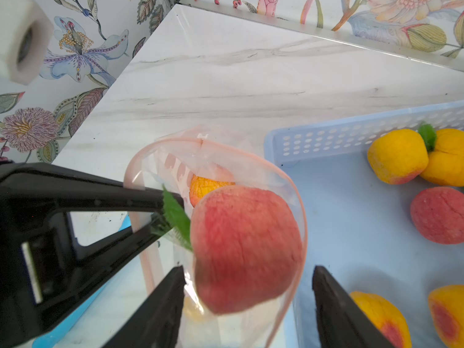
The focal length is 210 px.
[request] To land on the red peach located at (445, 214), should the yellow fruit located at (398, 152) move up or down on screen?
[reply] Down.
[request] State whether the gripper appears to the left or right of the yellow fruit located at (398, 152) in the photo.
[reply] Left.
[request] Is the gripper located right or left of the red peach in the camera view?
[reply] Left.
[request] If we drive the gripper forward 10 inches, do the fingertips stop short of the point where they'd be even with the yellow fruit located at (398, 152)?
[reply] No.
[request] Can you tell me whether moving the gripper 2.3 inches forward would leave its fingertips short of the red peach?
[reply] Yes.
